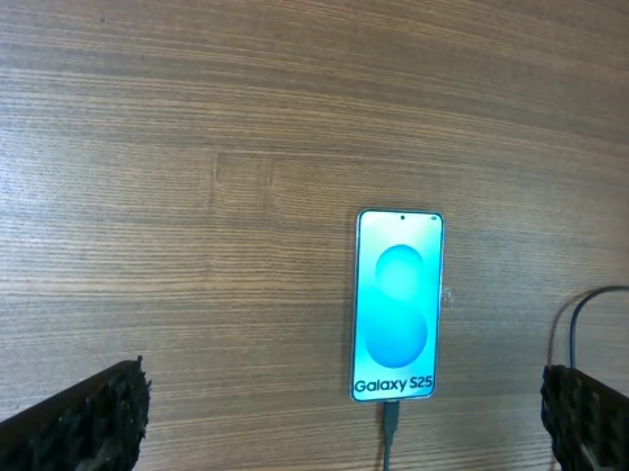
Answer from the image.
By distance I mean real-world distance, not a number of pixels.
The distance of the spot at pixel 286,30 from the spot at pixel 620,71 is about 31.2 centimetres.
In this image, the depth of the spot at pixel 620,71 is roughly 36.8 centimetres.
The spot at pixel 602,47 and the spot at pixel 177,296 are 41.9 centimetres apart.
In camera coordinates, the spot at pixel 438,224 has a depth of 32.2 centimetres.
The spot at pixel 602,47 has a depth from the camera of 36.3 centimetres.
In this image, the depth of the spot at pixel 599,192 is roughly 36.7 centimetres.
